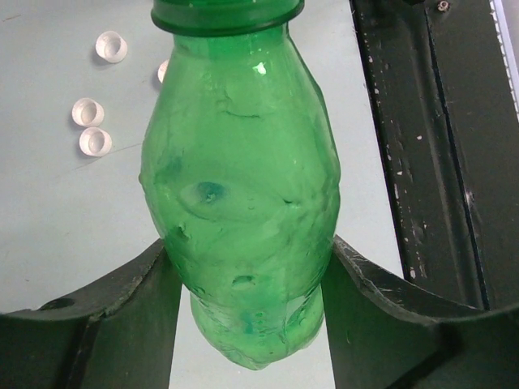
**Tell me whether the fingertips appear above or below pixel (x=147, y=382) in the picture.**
Above

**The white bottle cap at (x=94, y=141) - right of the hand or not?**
No

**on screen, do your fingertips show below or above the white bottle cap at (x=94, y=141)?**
Below

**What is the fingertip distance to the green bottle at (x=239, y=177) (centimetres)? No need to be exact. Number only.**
7

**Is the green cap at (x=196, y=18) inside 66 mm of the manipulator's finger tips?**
No

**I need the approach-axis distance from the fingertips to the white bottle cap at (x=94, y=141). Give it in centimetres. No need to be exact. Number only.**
21

